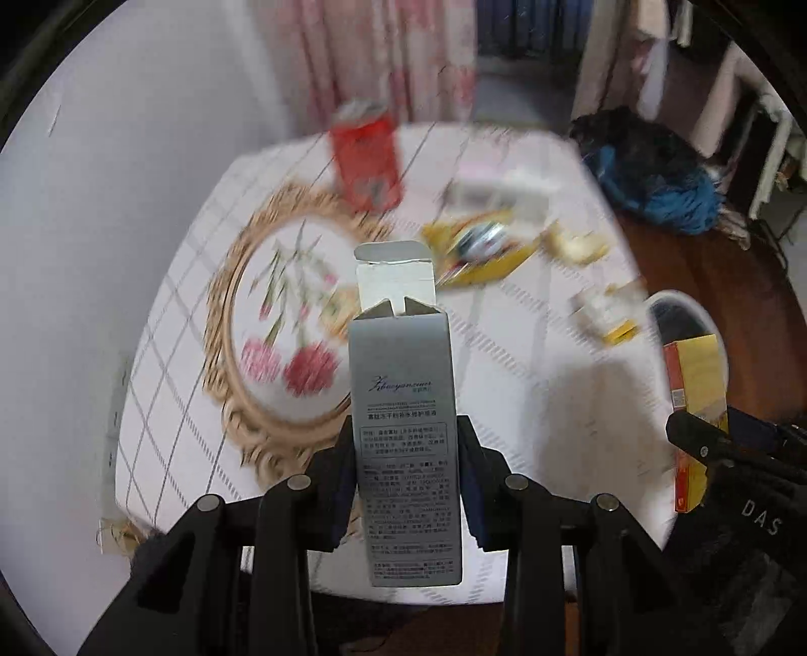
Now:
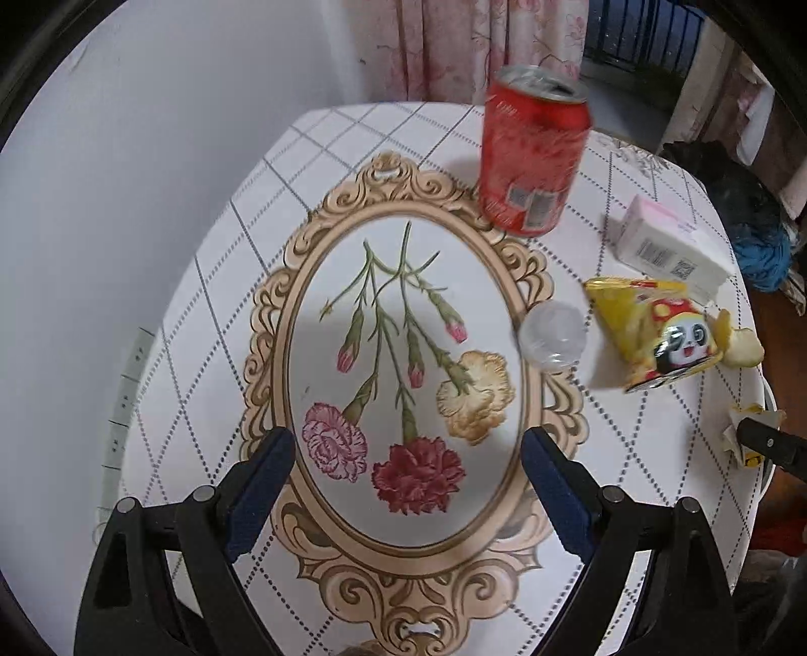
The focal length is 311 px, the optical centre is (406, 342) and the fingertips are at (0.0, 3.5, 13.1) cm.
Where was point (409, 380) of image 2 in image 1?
[302, 314]
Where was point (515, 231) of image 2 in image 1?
[371, 210]
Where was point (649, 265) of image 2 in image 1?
[479, 206]
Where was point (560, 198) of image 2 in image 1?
[393, 179]
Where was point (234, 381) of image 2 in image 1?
[198, 344]
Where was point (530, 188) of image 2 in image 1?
[367, 179]
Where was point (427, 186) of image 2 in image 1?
[317, 197]
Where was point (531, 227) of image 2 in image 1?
[378, 204]
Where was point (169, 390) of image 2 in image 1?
[155, 365]
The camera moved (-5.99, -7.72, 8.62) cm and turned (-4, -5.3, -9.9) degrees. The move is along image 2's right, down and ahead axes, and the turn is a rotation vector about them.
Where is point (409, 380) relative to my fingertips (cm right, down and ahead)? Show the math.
Same point in image 1: (302, 314)
Lens distortion: small
Without the rotation = (302, 314) rotated by (4, 5.3, 9.9) degrees = (340, 278)
Shift in y = 278 − 380 = -102 px
Pixels from centre = 278 − 342 = -64 px
Depth = (focal length × move down − pixels from centre × move ahead) ÷ shift = (311 × (-7.72) − (-64) × 8.62) ÷ (-102) = (-2400.92 − (-551.68)) ÷ (-102) = -1849.24 ÷ (-102) = 18.1 cm
Right of the camera = (x − centre x) × depth ÷ focal length = (409 − 406) × 18.1 ÷ 311 = 0.2 cm
Down from the camera = (y − centre y) × depth ÷ focal length = (380 − 342) × 18.1 ÷ 311 = 2.2 cm
From the fingertips = (right, down, depth) − fingertips = (0.2, 2.2, 18.1) − (0.0, 3.5, 13.1) = (0.2, -1.3, 5.0) cm
Between the fingers? no
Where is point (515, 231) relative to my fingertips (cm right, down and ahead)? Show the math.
Same point in image 1: (371, 210)
Lens distortion: too large to triangulate
Depth ≈ 19.4 cm
Right of the camera ≈ 7.5 cm
Down from the camera ≈ -7.6 cm
From the fingertips = (right, down, depth) − fingertips = (7.5, -7.6, 19.4) − (0.0, 3.5, 13.1) = (7.5, -11.1, 6.3) cm
Between the fingers? no
